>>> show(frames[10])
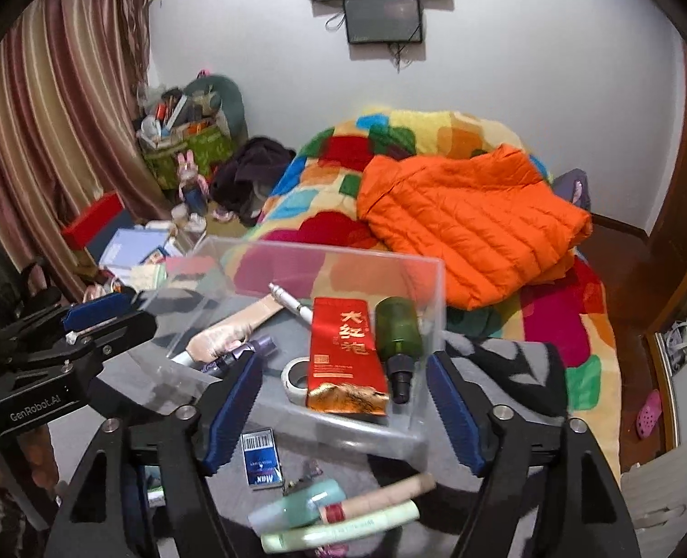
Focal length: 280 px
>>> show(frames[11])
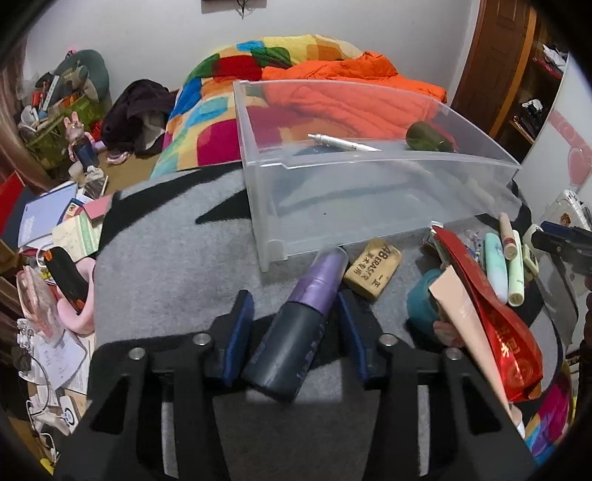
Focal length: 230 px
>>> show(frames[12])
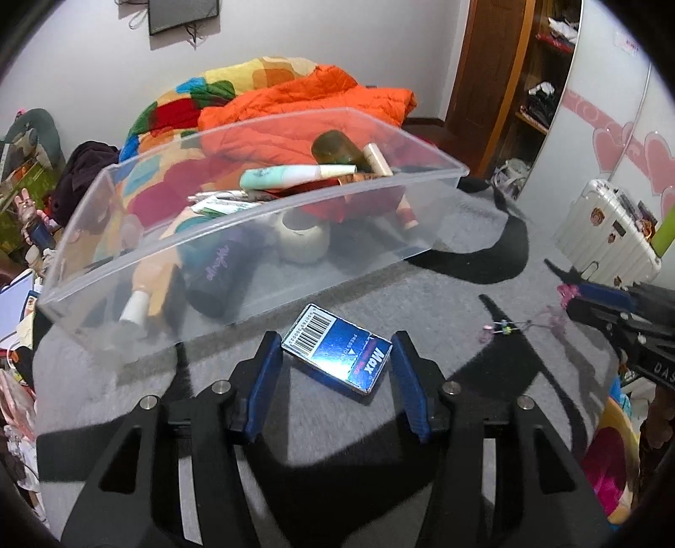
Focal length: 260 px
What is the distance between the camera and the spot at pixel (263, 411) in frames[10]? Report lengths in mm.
173
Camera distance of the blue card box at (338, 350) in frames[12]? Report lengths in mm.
114
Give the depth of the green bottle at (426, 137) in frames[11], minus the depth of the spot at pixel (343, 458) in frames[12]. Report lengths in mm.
120
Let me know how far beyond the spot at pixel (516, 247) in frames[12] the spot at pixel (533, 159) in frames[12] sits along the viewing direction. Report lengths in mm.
923
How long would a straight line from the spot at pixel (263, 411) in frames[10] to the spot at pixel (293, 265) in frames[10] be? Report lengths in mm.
153
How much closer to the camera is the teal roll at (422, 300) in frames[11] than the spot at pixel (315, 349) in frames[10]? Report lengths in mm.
100
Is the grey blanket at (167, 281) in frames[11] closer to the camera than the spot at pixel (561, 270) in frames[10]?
yes
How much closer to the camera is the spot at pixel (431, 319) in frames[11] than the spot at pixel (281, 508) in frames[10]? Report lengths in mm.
37
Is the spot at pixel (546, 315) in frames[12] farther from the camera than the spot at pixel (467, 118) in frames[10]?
no
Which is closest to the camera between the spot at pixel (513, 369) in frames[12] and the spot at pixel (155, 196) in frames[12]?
spot at pixel (513, 369) in frames[12]
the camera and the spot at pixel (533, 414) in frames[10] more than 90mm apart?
yes
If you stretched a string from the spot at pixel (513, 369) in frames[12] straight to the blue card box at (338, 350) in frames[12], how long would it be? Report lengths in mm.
113
